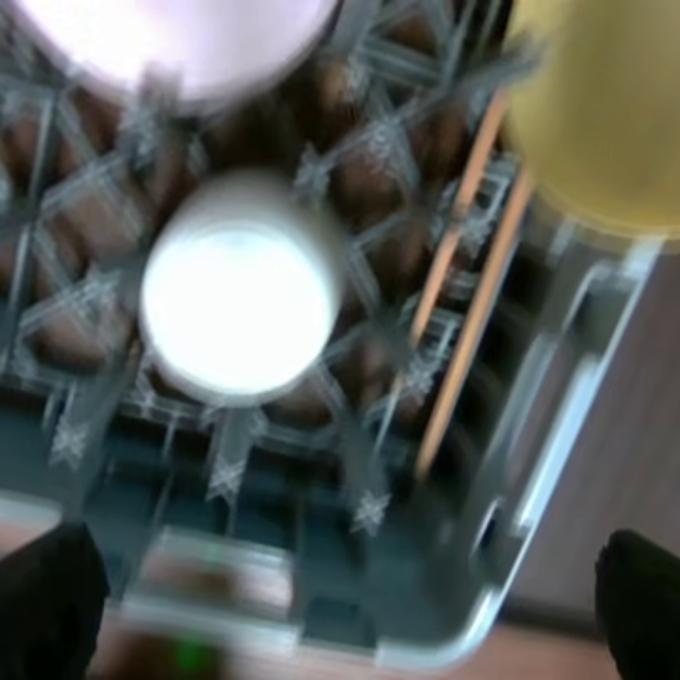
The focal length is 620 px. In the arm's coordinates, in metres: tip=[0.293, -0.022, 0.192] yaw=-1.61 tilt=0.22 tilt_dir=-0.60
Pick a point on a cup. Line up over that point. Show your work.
Cup: at (237, 310)
Going straight down, the gripper lands at: (310, 368)
Error right in the picture ≈ -0.022 m
Error up in the picture ≈ 0.018 m
Picture right, in the arm's axes = (cos(yaw), sin(yaw)) = (cos(-1.61), sin(-1.61)) = (-0.039, -0.999)
Picture up, in the arm's axes = (-sin(yaw), cos(yaw)) = (0.999, -0.039)
Move = error right × picture right + error up × picture up = -0.022 × (-0.039, -0.999) + 0.018 × (0.999, -0.039) = (0.019, 0.021) m
New position = tip + move = (0.293, -0.022) + (0.019, 0.021) = (0.312, -0.001) m
Distance to move = √(0.019² + 0.021²) = 0.028 m
Lined up to begin with (within 0.02 m)? 0.028 ≥ 0.02, so no
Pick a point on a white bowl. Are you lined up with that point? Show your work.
White bowl: at (167, 38)
Going straight down, the gripper lands at: (310, 368)
Error right in the picture ≈ -0.041 m
Error up in the picture ≈ 0.096 m
Picture right, in the arm's axes = (cos(yaw), sin(yaw)) = (cos(-1.61), sin(-1.61)) = (-0.039, -0.999)
Picture up, in the arm's axes = (-sin(yaw), cos(yaw)) = (0.999, -0.039)
Move = error right × picture right + error up × picture up = -0.041 × (-0.039, -0.999) + 0.096 × (0.999, -0.039) = (0.098, 0.037) m
New position = tip + move = (0.293, -0.022) + (0.098, 0.037) = (0.391, 0.015) m
Distance to move = √(0.098² + 0.037²) = 0.105 m
Lined up (within 0.02 m)? 0.105 ≥ 0.02, so no
